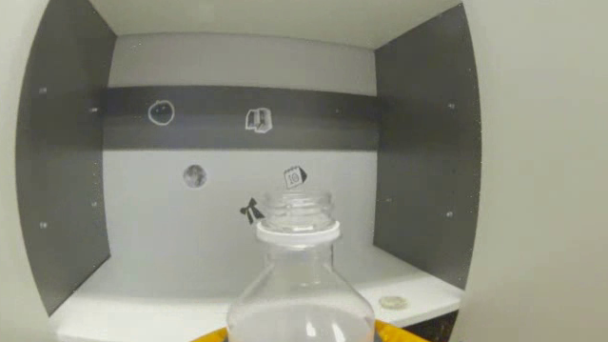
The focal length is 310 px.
Of the spot at (x=330, y=122) and the spot at (x=155, y=215), the one sitting further away is the spot at (x=330, y=122).
In camera coordinates, the spot at (x=366, y=130) has a depth of 15.0 inches.
In this image, the depth of the spot at (x=163, y=181) is roughly 12.1 inches.
